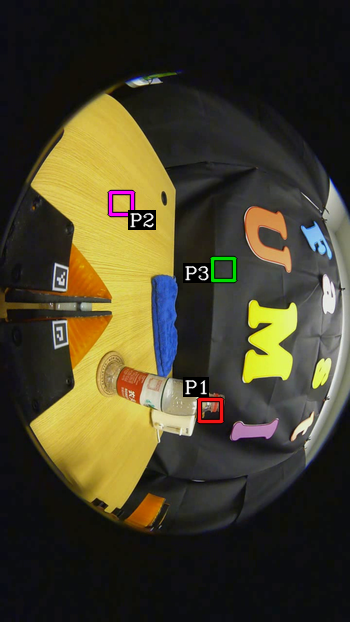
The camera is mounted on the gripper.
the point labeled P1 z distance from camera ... 0.18 m.
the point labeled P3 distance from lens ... 0.53 m.
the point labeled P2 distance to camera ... 0.23 m.
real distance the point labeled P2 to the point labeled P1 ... 0.38 m.
